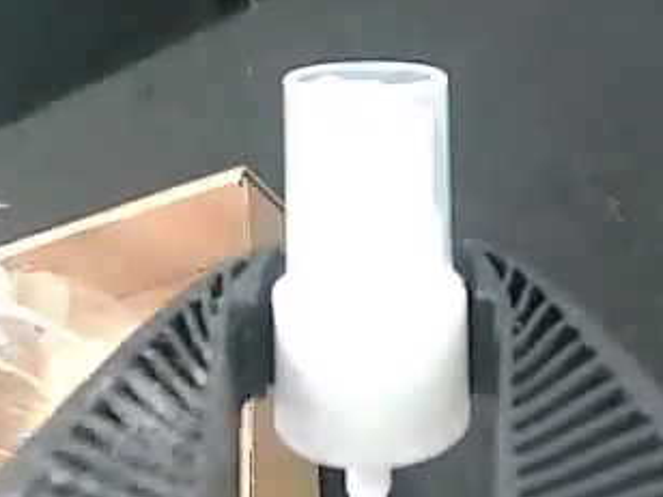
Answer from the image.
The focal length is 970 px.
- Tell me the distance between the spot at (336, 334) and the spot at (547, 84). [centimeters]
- about 28.2 cm
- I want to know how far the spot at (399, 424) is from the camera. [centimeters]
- about 11.8 cm
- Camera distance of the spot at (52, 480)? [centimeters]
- about 9.6 cm
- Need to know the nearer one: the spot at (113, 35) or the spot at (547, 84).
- the spot at (547, 84)
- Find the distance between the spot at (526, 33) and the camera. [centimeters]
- about 39.0 cm
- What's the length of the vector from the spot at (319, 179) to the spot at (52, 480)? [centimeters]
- about 4.2 cm
